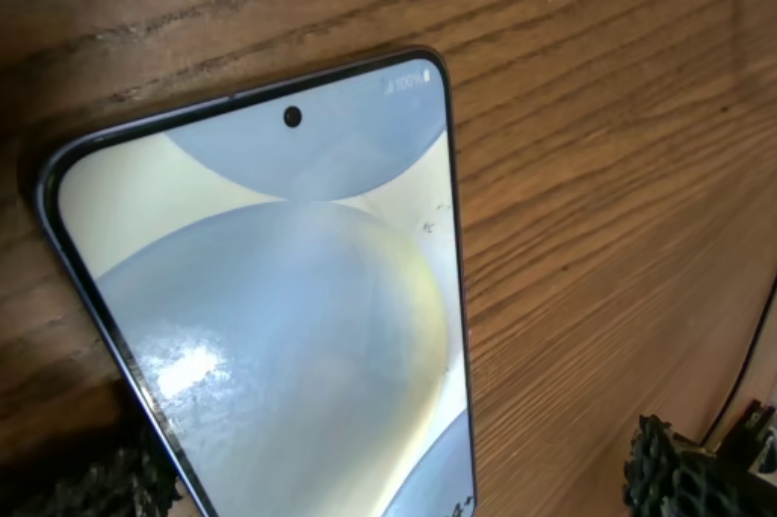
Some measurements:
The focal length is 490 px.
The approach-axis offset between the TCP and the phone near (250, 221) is 0.008m.
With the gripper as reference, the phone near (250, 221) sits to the left.
